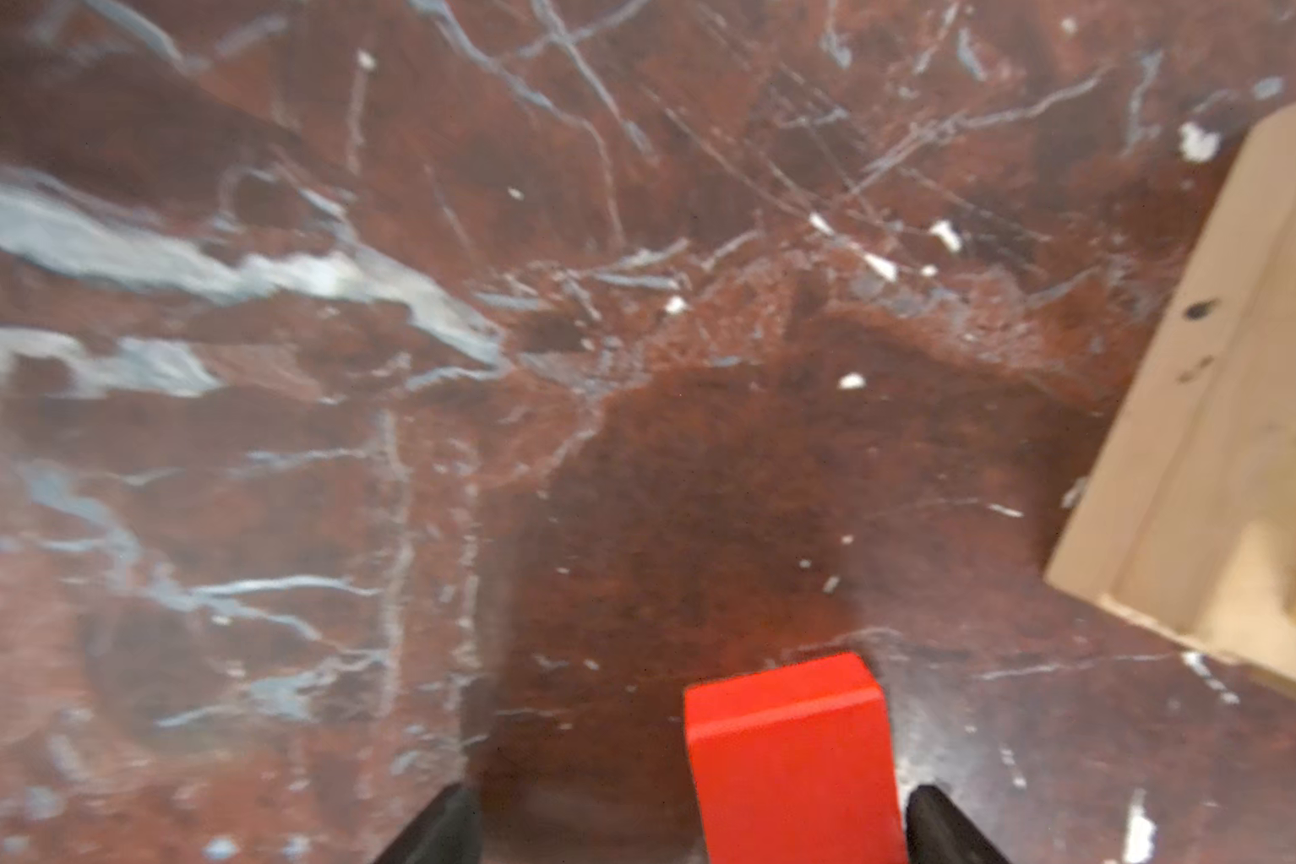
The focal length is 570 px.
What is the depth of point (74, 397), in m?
0.089
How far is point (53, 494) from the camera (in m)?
0.091
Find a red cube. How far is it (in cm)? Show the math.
Location: (787, 734)
Opposite edges: (700, 802), (892, 762)
Size in pixels = sqrt((892 - 700)^2 + (802 - 762)^2) = 196 px
Physical size ≈ 2.9 cm
Depth = focal length * physical size / size in pixels = 570 * 2.9 / 196 = 8.4 cm
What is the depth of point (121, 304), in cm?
8.7
